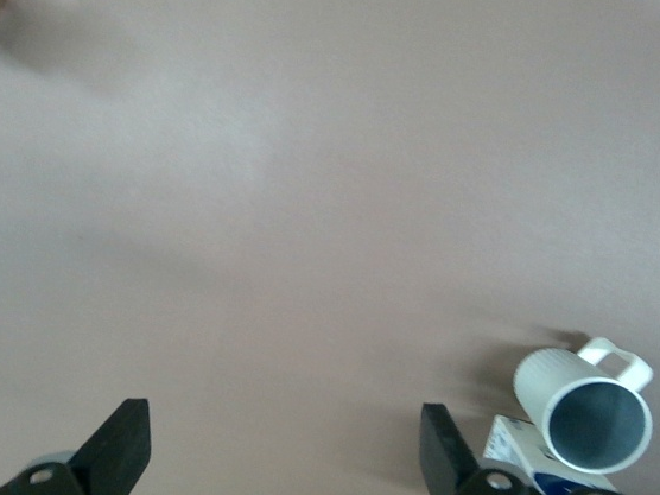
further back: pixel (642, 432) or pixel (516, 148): pixel (516, 148)
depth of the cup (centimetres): 45.0
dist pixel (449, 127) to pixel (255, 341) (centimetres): 30.5
